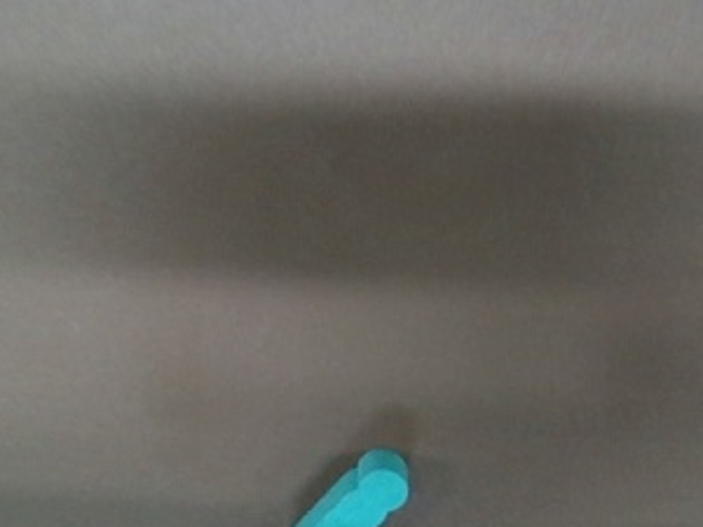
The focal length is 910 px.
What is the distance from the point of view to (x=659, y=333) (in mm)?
160

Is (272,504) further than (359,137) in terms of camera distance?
Yes

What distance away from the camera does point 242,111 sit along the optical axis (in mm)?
150

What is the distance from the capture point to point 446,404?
0.542ft

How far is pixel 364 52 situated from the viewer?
14.6 cm

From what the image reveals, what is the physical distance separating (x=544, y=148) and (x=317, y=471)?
0.073 meters

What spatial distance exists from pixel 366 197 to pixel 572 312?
42 mm

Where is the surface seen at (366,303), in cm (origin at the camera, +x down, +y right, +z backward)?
(0.7, 0.3, -15.9)

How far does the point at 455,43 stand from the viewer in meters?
0.146

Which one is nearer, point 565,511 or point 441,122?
point 441,122

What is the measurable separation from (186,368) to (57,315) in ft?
0.078

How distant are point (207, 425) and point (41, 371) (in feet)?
0.100

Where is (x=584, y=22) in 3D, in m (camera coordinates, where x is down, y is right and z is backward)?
(-0.038, 0.037, -0.144)

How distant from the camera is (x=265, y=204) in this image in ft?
0.506

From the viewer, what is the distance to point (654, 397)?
0.164 meters

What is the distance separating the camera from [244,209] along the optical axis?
0.508ft

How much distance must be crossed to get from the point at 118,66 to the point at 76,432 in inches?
2.61

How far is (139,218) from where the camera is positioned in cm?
15.6

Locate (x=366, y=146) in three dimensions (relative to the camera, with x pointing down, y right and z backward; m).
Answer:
(-0.019, 0.003, -0.151)

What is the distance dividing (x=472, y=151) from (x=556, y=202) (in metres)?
0.017
